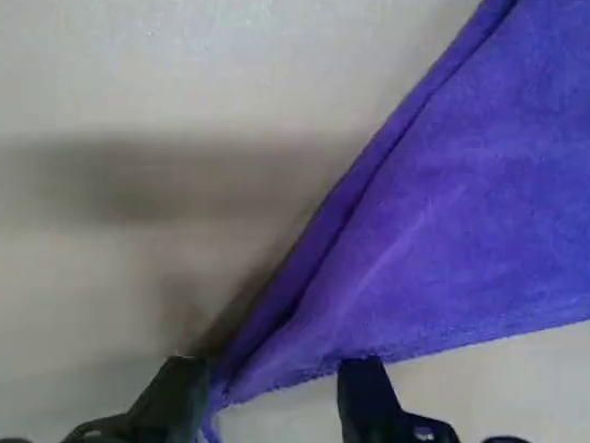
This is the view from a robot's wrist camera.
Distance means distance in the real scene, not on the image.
How far is the spot at pixel column 113, row 148 from the spot at pixel column 533, row 116? Answer: Close to 13.9 centimeters.
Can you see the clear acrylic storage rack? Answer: No
Give the pixel coordinates of the folded purple towel. Answer: column 495, row 181
